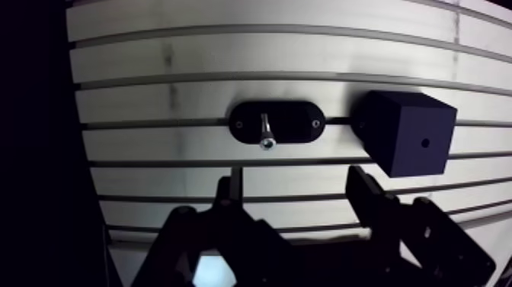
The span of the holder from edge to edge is 0.04 metres.
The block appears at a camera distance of 0.25 metres.
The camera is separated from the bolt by 0.27 metres.
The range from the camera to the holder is 0.30 metres.
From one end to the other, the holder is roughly 0.10 metres.
